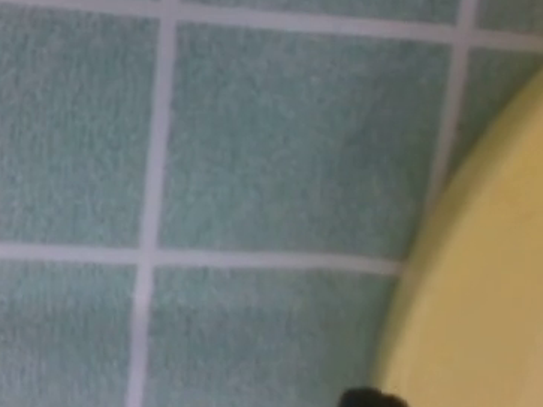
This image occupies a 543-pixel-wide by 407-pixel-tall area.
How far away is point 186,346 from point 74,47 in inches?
2.27

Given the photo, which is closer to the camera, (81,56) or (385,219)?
(81,56)

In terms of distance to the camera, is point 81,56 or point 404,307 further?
point 404,307

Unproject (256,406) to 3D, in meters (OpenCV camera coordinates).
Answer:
(-0.003, 0.039, 0.172)

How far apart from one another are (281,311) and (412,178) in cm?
3.3

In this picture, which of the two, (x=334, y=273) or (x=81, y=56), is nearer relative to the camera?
(x=81, y=56)

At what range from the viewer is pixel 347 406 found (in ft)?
0.356

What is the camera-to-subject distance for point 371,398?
0.110 metres

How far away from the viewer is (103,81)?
146 millimetres

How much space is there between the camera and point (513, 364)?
0.178 metres

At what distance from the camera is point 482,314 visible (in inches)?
6.80

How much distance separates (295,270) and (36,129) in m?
0.052

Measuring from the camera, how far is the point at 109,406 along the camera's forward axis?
0.541ft

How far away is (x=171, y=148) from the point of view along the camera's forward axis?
15.2 centimetres

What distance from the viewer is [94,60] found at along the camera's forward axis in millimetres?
145

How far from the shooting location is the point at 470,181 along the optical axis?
0.540ft

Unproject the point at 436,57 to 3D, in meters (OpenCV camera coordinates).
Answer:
(0.027, -0.024, 0.158)

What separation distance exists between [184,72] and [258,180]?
0.075 feet

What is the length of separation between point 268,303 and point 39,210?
0.147ft

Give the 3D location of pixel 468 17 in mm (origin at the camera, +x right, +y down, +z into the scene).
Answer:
(32, -31, 157)
